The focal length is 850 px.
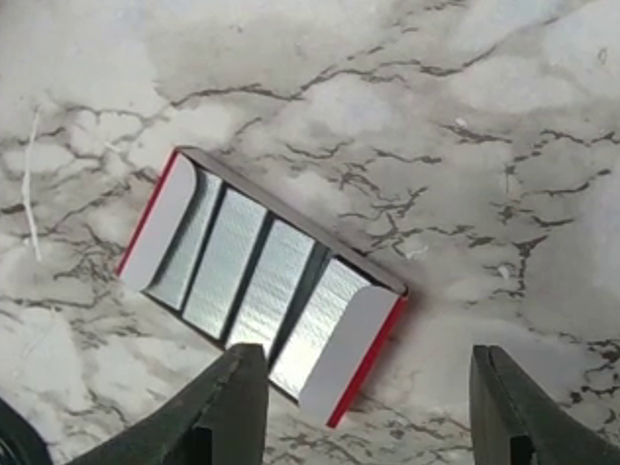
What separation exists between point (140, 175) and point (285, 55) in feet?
0.173

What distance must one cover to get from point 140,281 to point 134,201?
0.024 metres

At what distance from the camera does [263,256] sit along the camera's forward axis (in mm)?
207

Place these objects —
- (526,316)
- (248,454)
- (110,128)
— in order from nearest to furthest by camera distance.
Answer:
(248,454) → (526,316) → (110,128)

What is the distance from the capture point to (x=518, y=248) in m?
0.188

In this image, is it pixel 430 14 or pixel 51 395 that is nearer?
pixel 430 14

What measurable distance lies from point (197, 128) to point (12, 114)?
6.1 centimetres

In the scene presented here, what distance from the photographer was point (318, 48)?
0.206 m

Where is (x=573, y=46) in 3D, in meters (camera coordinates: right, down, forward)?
(0.057, -0.040, 0.178)

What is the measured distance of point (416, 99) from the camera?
195 mm

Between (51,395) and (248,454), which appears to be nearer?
(248,454)

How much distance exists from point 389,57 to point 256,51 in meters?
0.035

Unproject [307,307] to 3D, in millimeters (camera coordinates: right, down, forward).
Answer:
(0, 18, 203)

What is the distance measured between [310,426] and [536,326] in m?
0.064

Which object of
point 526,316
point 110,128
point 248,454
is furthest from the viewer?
point 110,128

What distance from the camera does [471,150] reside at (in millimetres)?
190

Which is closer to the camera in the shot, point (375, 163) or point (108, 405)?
point (375, 163)

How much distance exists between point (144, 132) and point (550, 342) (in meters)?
0.118

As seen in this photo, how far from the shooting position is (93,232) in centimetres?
24.1

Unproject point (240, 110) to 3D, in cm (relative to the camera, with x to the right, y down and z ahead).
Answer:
(-1.7, -3.0, 21.7)

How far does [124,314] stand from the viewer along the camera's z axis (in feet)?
0.783

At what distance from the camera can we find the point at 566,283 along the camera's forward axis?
0.602 ft

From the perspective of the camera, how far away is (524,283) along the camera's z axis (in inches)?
7.39
